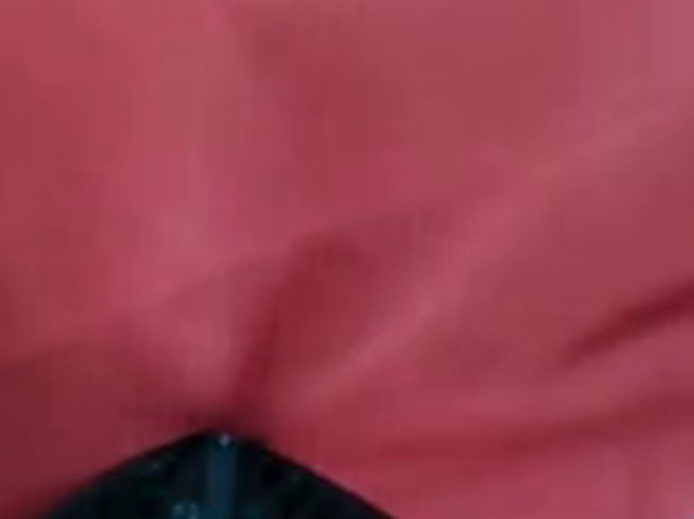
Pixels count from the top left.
Taking 5 centimetres as the threshold, is pixel (377, 146) beyond it from the camera? Yes
Taking 9.1 centimetres as the threshold, is pixel (270, 205) beyond it from the camera? Yes
Taking 25 centimetres as the threshold, is pixel (286, 184) beyond it from the camera? No
Taking 7 centimetres as the threshold, is pixel (127, 329) beyond it from the camera? Yes
